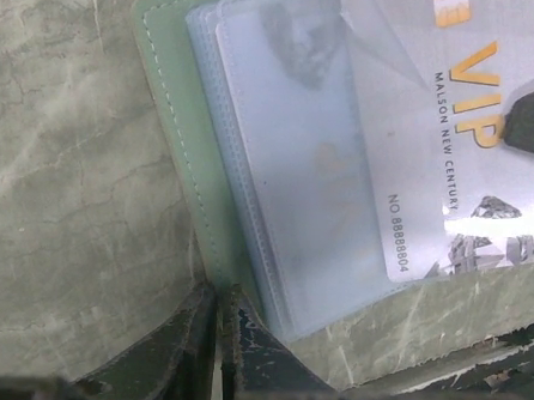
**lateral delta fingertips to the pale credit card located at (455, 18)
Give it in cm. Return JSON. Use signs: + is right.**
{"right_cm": 6.1}

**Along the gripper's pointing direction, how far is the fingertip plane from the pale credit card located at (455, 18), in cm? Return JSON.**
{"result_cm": 4.6}

